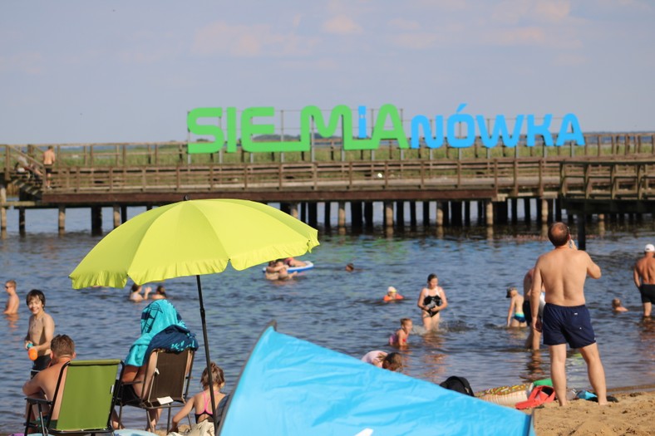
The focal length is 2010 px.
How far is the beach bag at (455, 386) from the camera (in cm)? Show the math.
Edge pixels: (439, 383), (474, 394)
Actual span ~ 26.0 cm
Apparent span = sqrt((474 - 439)**2 + (394 - 383)**2) = 37 px
Depth = focal length * actual span / apparent span = 2010 * 26.0 / 37 = 1412.4 cm
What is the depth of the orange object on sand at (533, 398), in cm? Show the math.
Edge pixels: (515, 406), (554, 391)
Actual span ~ 38.7 cm
Apparent span = sqrt((554 - 515)**2 + (406 - 391)**2) = 42 px
Depth = focal length * actual span / apparent span = 2010 * 38.7 / 42 = 1852.1 cm
